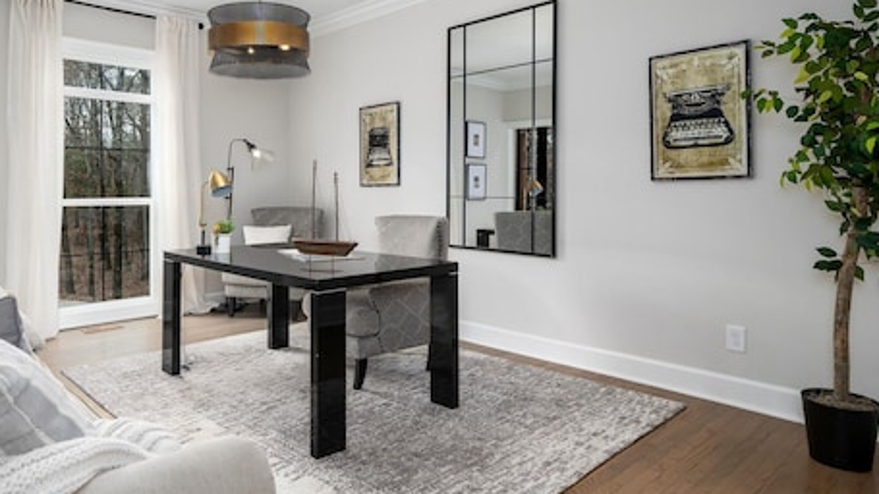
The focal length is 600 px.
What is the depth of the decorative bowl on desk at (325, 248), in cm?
308.7
